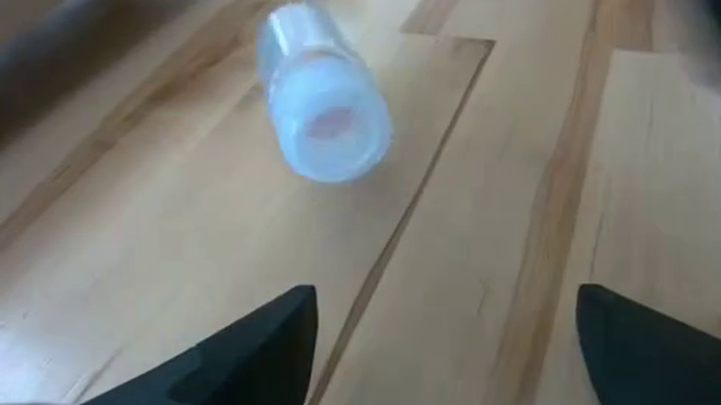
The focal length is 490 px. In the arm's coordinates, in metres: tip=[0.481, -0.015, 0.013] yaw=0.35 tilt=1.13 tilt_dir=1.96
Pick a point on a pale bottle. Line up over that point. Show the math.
Pale bottle: at (320, 93)
Going straight down, the gripper lands at: (448, 314)
Error right in the image ≈ -0.029 m
Error up in the image ≈ 0.051 m
Image right, in the arm's axes = (cos(yaw), sin(yaw)) = (cos(0.35), sin(0.35)) = (0.939, 0.343)
Image up, in the arm's axes = (-sin(yaw), cos(yaw)) = (-0.343, 0.939)
Move = error right × image right + error up × image up = -0.029 × (0.939, 0.343) + 0.051 × (-0.343, 0.939) = (-0.045, 0.038) m
Goal = tip + move = (0.481, -0.015) + (-0.045, 0.038) = (0.436, 0.023) m
Distance to move = √((-0.045)² + 0.038²) = 0.059 m
Lined up before moving (within 0.02 m)? 0.059 ≥ 0.02, so no
